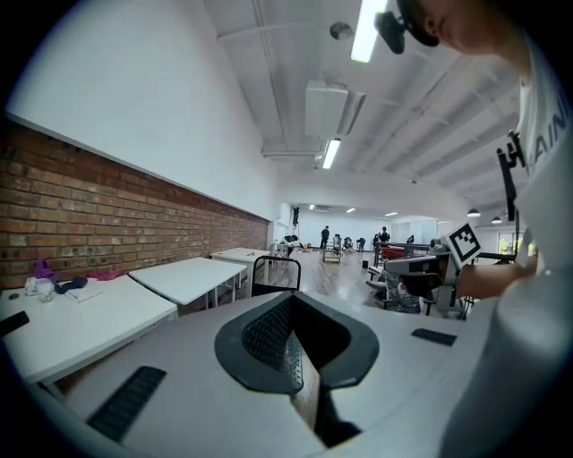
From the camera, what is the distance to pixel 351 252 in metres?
5.263

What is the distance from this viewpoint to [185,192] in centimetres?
109.9

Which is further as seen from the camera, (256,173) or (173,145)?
(256,173)

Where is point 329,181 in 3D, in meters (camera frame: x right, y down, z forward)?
(1.311, -1.512, 4.165)

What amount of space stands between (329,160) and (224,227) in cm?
264.0

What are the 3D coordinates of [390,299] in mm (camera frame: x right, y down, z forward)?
(1335, 936, 1403)

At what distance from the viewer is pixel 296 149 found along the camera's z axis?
322.0 cm

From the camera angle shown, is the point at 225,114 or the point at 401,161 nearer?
the point at 225,114

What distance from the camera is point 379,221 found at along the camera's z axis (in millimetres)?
4911

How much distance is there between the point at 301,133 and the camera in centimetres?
261.9

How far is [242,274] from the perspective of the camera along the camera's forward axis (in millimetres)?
2547

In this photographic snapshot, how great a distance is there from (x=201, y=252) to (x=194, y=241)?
187mm

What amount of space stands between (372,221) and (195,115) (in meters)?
5.953

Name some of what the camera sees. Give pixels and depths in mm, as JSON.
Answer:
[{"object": "cart handle", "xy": [276, 274], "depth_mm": 3352}]

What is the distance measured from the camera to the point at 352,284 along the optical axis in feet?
9.338

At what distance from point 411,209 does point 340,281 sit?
138.62 inches

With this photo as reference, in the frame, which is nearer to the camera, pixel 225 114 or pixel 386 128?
pixel 225 114

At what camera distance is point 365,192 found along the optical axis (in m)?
3.966
